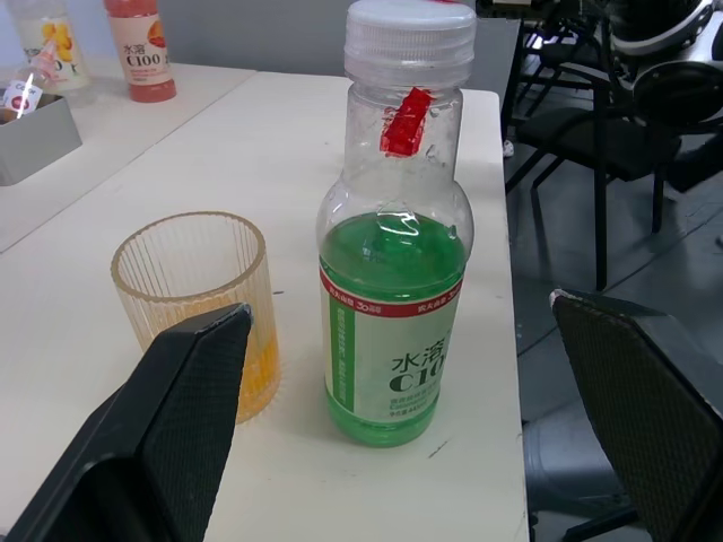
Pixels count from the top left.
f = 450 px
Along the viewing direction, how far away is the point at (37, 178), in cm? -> 43.7 centimetres from the camera.
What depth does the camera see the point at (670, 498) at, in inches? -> Its depth is about 2.6 inches.
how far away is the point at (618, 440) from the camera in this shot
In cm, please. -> Estimated at 7.8 centimetres.
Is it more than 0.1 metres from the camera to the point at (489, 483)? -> Yep.
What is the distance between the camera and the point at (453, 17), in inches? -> Maybe 4.8 inches.
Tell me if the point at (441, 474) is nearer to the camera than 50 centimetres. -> Yep.
